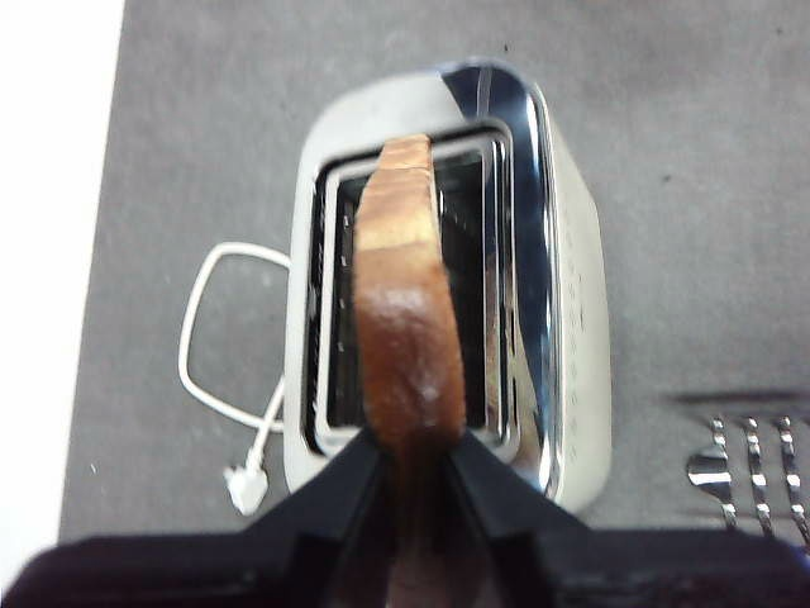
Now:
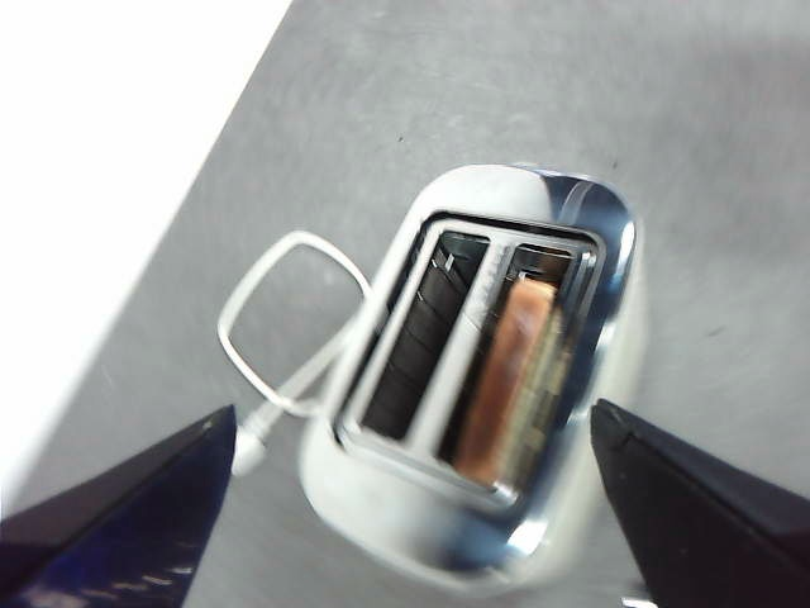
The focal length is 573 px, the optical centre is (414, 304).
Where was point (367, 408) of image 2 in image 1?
[328, 402]
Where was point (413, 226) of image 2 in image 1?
[307, 188]
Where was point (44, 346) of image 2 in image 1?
[13, 457]
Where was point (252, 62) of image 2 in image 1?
[106, 89]
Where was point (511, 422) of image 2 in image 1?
[481, 357]
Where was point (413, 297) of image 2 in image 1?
[333, 266]
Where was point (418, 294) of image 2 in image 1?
[339, 261]
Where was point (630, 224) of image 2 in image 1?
[528, 93]
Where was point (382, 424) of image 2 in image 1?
[355, 410]
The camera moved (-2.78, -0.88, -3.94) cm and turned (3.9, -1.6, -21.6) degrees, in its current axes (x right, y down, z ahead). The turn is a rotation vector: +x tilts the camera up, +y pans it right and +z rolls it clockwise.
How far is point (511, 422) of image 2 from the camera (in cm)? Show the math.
Match in image 1: (481, 357)
Lens distortion: small
Corrected for the turn = (481, 357) rotated by (-3.9, 1.6, 21.6) degrees = (466, 420)
Disparity in x = 466 - 511 = -45 px
Pixels from centre = 466 - 414 = 52 px
Depth = (focal length * move right - pixels from centre * move ahead) / disparity = (573 * (-2.78) - 52 * (-3.94)) / (-45) = (-1592.94 - (-204.88)) / (-45) = -1388.06 / (-45) = 30.8 cm
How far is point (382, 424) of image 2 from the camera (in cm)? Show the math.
Match in image 1: (355, 410)
Lens distortion: small
Corrected for the turn = (355, 410) rotated by (-3.9, 1.6, 21.6) degrees = (328, 423)
Disparity in x = 328 - 382 = -54 px
Pixels from centre = 328 - 414 = -86 px
Depth = (focal length * move right - pixels from centre * move ahead) / disparity = (573 * (-2.78) - (-86) * (-3.94)) / (-54) = (-1592.94 - 338.84) / (-54) = -1931.78 / (-54) = 35.8 cm
